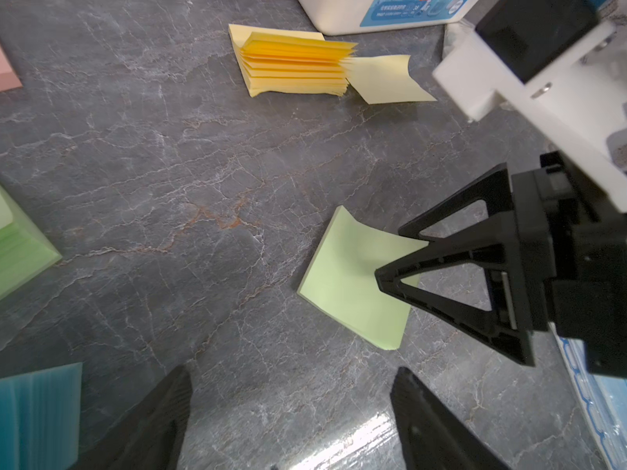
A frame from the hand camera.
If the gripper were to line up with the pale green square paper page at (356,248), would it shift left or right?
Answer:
right
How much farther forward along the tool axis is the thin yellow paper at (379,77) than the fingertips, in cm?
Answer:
27.1cm
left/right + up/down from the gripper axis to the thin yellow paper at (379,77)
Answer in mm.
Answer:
right by 103mm / up by 101mm
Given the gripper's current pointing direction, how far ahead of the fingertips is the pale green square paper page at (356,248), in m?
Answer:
0.123m
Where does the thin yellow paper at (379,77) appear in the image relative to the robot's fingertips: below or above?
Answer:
above
